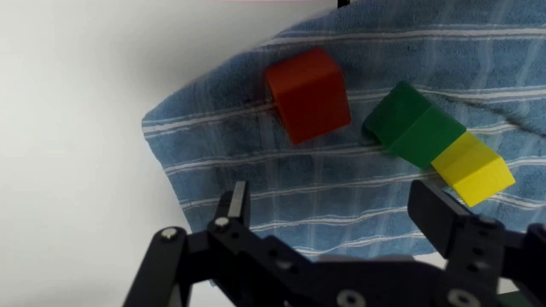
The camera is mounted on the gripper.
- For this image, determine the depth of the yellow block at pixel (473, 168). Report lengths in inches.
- 11 inches from the camera.
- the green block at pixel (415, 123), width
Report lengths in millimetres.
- I'd put it at 69 millimetres.
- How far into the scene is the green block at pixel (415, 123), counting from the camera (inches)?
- I'd say 9 inches.
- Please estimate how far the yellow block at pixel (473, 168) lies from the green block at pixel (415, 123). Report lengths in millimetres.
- Roughly 103 millimetres.
